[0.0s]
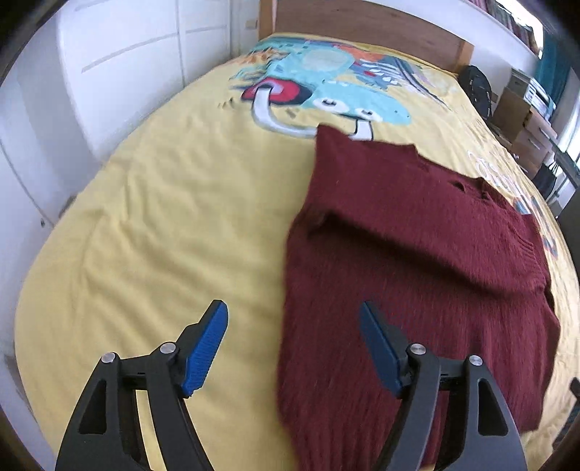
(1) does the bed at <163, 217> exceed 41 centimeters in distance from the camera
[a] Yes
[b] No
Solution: [b] No
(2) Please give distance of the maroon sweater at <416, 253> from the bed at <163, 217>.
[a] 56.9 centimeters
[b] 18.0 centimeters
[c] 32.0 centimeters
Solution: [c] 32.0 centimeters
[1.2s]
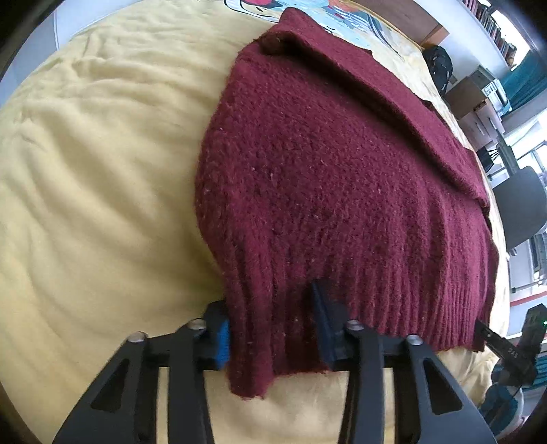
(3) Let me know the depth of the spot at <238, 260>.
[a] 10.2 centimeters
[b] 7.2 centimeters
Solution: [a] 10.2 centimeters
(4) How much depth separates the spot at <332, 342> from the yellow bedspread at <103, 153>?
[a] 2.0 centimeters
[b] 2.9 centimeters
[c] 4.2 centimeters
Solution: [c] 4.2 centimeters
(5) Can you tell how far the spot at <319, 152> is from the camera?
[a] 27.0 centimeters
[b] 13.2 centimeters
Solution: [b] 13.2 centimeters
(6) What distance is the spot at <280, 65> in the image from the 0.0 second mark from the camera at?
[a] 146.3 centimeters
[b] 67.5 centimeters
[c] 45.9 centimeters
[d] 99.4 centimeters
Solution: [b] 67.5 centimeters
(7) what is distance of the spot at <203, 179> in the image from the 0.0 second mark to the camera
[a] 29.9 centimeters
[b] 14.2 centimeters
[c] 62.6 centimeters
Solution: [a] 29.9 centimeters
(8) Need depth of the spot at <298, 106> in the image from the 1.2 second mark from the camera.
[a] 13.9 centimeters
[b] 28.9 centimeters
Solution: [a] 13.9 centimeters
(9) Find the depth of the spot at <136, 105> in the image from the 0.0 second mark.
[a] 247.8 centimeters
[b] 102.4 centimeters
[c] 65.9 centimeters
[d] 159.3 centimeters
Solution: [c] 65.9 centimeters
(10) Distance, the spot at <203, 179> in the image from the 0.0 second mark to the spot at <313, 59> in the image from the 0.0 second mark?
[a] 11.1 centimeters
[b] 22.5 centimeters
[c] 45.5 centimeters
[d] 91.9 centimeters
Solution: [d] 91.9 centimeters
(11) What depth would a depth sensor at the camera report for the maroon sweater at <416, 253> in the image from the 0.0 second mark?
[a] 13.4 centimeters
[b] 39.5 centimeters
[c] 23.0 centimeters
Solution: [c] 23.0 centimeters
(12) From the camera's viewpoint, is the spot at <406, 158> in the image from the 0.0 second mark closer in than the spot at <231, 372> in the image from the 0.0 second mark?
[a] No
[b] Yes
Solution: [a] No
